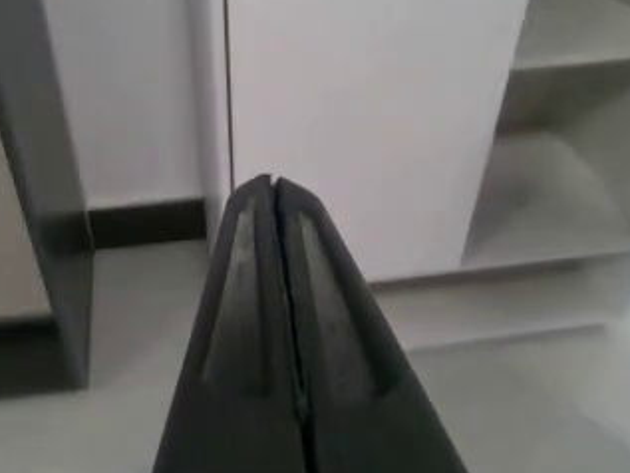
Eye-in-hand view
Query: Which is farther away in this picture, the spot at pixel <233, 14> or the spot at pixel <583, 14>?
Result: spot at pixel <583, 14>
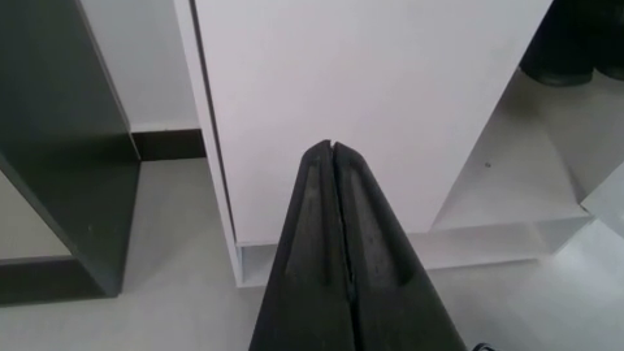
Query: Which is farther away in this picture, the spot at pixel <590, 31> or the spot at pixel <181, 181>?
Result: spot at pixel <181, 181>
